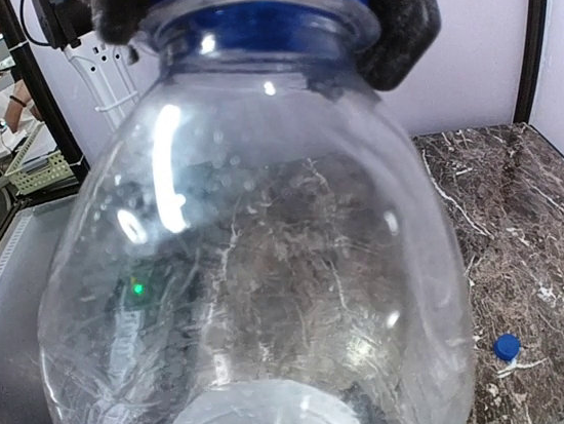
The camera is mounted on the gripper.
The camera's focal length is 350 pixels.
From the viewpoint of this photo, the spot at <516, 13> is 53.6 centimeters away.
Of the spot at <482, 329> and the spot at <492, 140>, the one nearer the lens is the spot at <482, 329>.
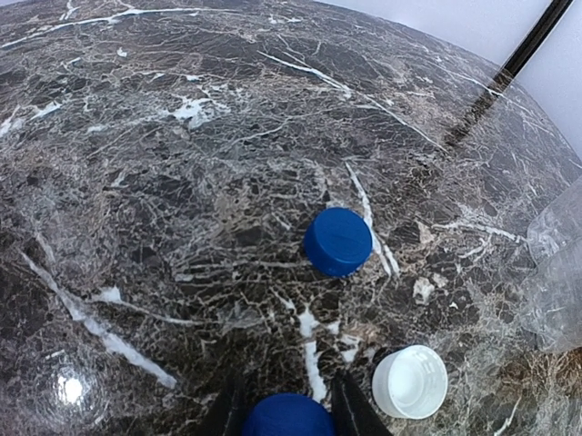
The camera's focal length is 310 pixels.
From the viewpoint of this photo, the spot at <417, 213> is 17.4 centimeters away.
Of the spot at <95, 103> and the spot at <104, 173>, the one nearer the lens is the spot at <104, 173>.
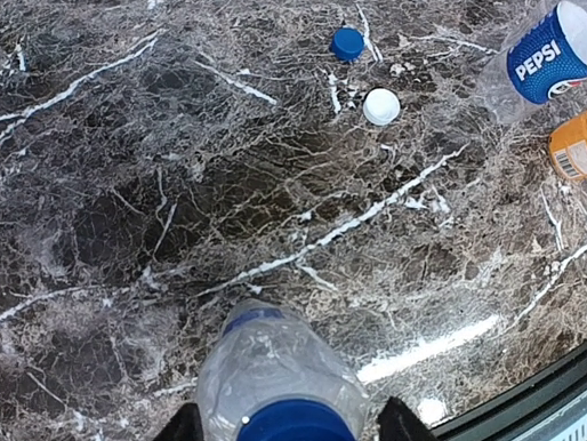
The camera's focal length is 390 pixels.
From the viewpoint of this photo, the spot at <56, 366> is 27.9 centimeters away.
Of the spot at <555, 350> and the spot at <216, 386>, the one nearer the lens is the spot at <216, 386>.
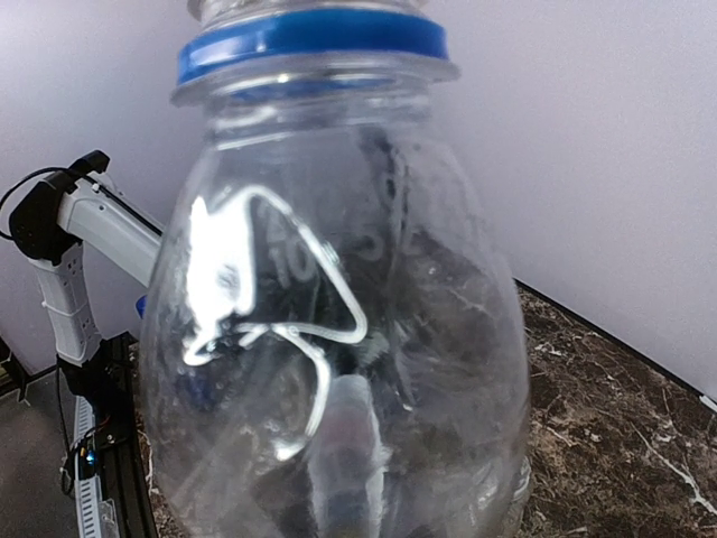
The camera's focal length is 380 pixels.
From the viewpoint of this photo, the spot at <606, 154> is 44.6 centimeters away.
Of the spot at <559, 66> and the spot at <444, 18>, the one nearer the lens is the spot at <559, 66>.
